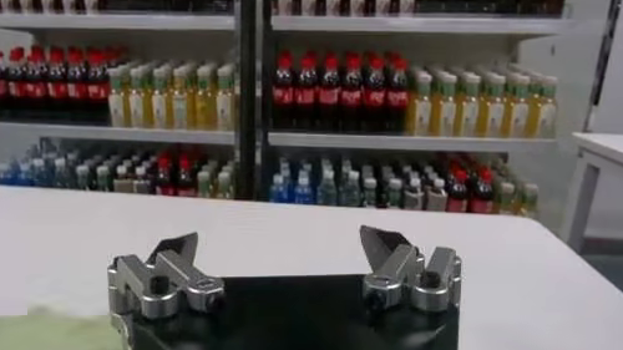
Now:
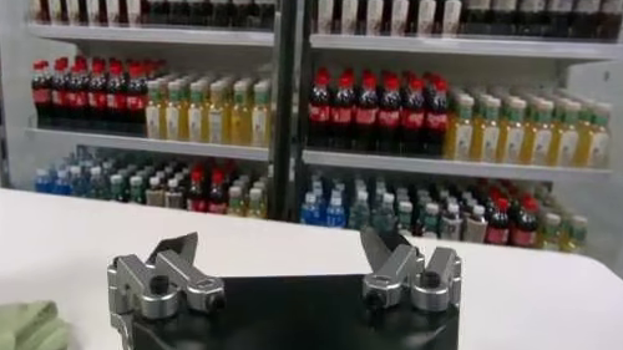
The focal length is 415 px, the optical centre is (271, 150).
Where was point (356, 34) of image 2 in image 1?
[317, 15]
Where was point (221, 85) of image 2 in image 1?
[184, 70]
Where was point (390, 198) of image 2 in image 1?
[355, 176]
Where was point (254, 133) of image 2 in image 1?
[219, 118]
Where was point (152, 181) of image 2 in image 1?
[119, 170]
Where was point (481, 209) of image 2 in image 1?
[441, 182]
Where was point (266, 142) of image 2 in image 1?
[231, 126]
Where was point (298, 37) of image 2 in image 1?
[258, 21]
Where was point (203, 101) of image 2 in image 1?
[167, 87]
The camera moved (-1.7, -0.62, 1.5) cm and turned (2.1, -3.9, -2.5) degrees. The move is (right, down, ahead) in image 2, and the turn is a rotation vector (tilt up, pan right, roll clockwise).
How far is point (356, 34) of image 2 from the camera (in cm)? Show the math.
Match in image 1: (317, 15)
Lens distortion: small
Without the rotation = (317, 15) rotated by (-2.1, 3.9, 2.5) degrees = (351, 33)
Parallax in x = 351 - 356 = -5 px, too small to triangulate
Depth by eye ≈ 126.6 cm
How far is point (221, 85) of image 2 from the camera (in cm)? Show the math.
Match in image 1: (184, 70)
Lens distortion: small
Without the rotation = (184, 70) rotated by (-2.1, 3.9, 2.5) degrees = (217, 83)
Parallax in x = 217 - 221 = -4 px, too small to triangulate
Depth by eye ≈ 135.4 cm
